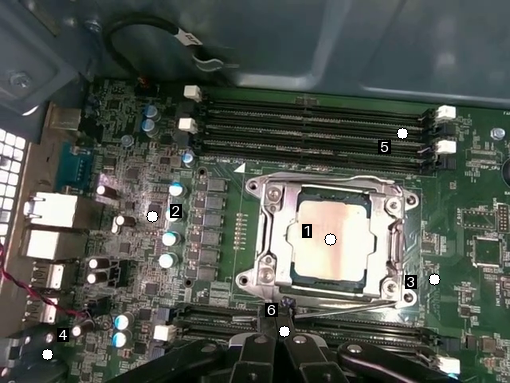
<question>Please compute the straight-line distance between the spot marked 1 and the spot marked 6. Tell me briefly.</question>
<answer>The distance is about 6.9cm.</answer>
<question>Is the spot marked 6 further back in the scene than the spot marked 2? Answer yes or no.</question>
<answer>no</answer>
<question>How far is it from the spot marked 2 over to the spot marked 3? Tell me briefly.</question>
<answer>Looks like 17.1cm.</answer>
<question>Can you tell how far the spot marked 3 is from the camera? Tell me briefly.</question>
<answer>The depth is 18.2cm.</answer>
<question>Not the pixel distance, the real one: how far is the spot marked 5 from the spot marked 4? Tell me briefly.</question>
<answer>Roughly 24.4cm.</answer>
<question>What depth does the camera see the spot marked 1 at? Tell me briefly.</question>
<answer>Roughly 17.9cm from the viewpoint.</answer>
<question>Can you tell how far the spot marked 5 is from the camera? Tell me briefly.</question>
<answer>Approximately 19.2cm.</answer>
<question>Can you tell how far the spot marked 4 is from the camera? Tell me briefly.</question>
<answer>Roughly 17.6cm from the viewpoint.</answer>
